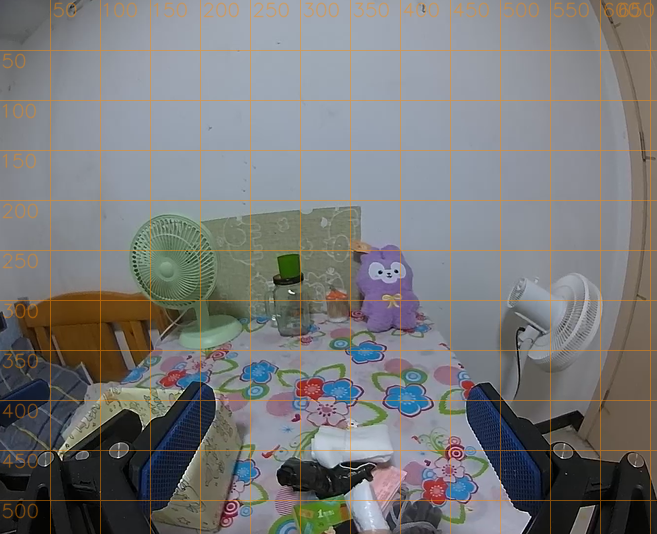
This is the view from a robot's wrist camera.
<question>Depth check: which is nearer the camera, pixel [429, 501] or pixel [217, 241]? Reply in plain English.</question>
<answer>In this photo, of pixel [429, 501] and pixel [217, 241], the one closer to the camera is pixel [429, 501].</answer>
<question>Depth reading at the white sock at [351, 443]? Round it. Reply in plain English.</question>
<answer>The z-distance from the camera to the white sock at [351, 443] is 29 centimeters.</answer>
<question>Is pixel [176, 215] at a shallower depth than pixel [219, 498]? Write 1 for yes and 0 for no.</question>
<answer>0</answer>
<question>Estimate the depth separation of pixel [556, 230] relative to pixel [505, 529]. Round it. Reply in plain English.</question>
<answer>Taking pixel [505, 529] as the reference, pixel [556, 230] is farther away by 60 centimeters.</answer>
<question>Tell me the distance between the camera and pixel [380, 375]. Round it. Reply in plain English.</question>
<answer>The picture puts pixel [380, 375] at a depth of 52 centimeters.</answer>
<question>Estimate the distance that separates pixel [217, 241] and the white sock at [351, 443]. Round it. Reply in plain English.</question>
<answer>Taking depth into account, pixel [217, 241] and the white sock at [351, 443] are 68 centimeters apart.</answer>
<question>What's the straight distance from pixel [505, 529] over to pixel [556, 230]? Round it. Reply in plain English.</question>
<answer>The vector from pixel [505, 529] to pixel [556, 230] has a length of 91 centimeters.</answer>
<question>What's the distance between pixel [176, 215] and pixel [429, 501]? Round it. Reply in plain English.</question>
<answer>A string stretched from pixel [176, 215] to pixel [429, 501] would measure 65 centimeters.</answer>
